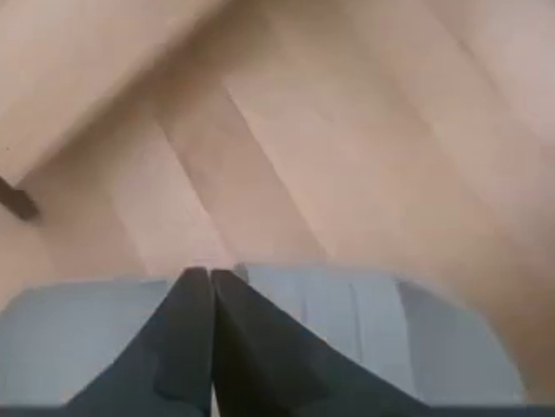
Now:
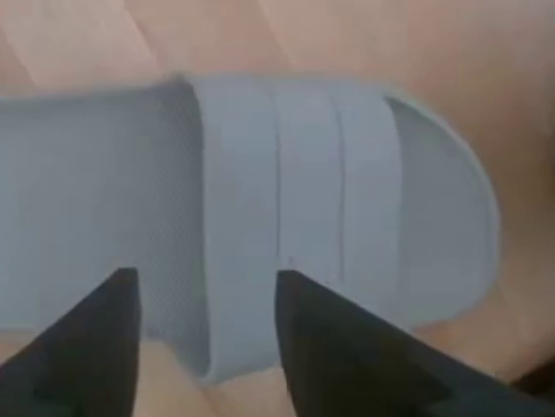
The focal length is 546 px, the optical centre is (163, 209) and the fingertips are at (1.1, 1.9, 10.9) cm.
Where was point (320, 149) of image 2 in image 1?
[339, 309]
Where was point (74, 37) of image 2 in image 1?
[175, 241]
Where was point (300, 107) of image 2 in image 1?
[321, 280]
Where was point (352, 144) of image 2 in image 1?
[364, 307]
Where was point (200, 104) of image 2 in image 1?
[249, 279]
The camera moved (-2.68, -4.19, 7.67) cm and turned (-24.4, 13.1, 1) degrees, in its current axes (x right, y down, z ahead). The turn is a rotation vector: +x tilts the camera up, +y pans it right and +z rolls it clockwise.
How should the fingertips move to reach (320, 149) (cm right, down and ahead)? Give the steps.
Match in image 1: (339, 309)
Lens distortion: small
Corrected for the turn = (339, 309) rotated by (24.4, -13.1, -1) degrees = (208, 70)
Shift in x = 208 - 320 = -112 px
Pixels from centre = 208 - 163 = 45 px
Depth = (focal length · move right - pixels from centre · move ahead) / shift = (546 · (-2.68) - 45 · 7.67) / (-112) = (-1463.28 - 345.15) / (-112) = -1808.43 / (-112) = 16.1 cm
Right of the camera = (x - centre x) · depth / focal length = (320 - 163) · 16.1 / 546 = 4.6 cm
Down from the camera = (y - centre y) · depth / focal length = (149 - 209) · 16.1 / 546 = -1.8 cm
From the fingertips = (right, down, depth) - fingertips = (4.6, -1.8, 16.1) - (1.1, 1.9, 10.9) = (3.5, -3.7, 5.2) cm
Between the fingers? no
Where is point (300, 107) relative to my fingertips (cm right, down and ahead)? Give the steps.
Match in image 1: (321, 280)
Lens distortion: small
Corrected for the turn = (321, 280) rotated by (24.4, -13.1, -1) degrees = (193, 41)
Shift in x = 193 - 300 = -107 px
Pixels from centre = 193 - 163 = 30 px
Depth = (focal length · move right - pixels from centre · move ahead) / shift = (546 · (-2.68) - 30 · 7.67) / (-107) = (-1463.28 - 230.1) / (-107) = -1693.38 / (-107) = 15.8 cm
Right of the camera = (x - centre x) · depth / focal length = (300 - 163) · 15.8 / 546 = 4.0 cm
Down from the camera = (y - centre y) · depth / focal length = (107 - 209) · 15.8 / 546 = -3.0 cm
From the fingertips = (right, down, depth) - fingertips = (4.0, -3.0, 15.8) - (1.1, 1.9, 10.9) = (2.9, -4.9, 4.9) cm
Between the fingers? no
